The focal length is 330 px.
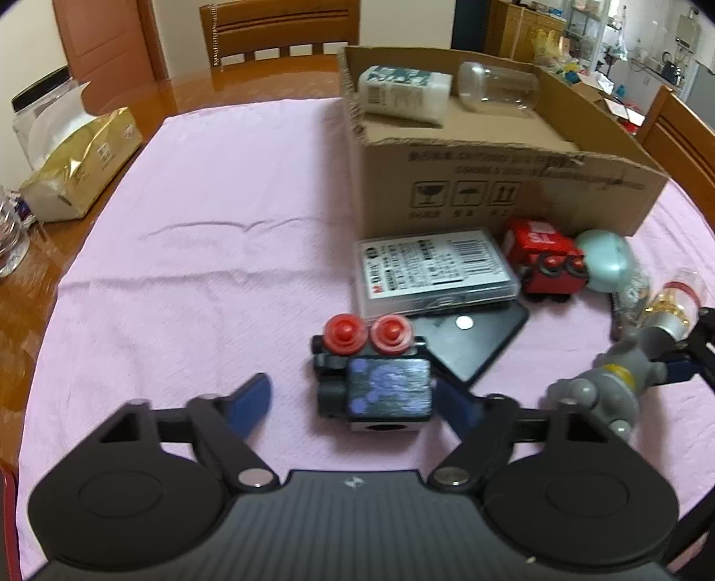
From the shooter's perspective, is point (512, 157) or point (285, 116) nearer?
point (512, 157)

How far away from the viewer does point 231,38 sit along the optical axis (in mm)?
561

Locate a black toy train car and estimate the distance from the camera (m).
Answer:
(375,380), 0.136 m

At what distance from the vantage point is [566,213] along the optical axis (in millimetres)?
188

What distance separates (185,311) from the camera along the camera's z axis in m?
0.179

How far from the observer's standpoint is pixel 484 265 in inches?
6.82

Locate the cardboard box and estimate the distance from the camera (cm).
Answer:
(491, 179), 16.5 cm

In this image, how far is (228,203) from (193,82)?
0.398 meters

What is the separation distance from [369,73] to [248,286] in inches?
8.84

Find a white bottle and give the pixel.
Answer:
[402,94]

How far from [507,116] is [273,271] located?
314mm

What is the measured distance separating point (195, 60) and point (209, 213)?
2.112 m

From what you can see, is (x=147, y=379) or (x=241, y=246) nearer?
(x=147, y=379)

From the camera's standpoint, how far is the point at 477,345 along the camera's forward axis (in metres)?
0.160

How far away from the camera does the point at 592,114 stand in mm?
228

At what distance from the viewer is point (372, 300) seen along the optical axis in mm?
166

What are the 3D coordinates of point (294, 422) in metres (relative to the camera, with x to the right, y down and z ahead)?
(-0.027, 0.057, 0.147)

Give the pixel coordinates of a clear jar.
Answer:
(500, 90)

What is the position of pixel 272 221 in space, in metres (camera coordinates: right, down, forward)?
(-0.055, -0.054, 0.219)

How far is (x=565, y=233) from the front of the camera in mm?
205

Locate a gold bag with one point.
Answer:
[76, 170]

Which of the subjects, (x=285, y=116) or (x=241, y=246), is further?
(x=285, y=116)
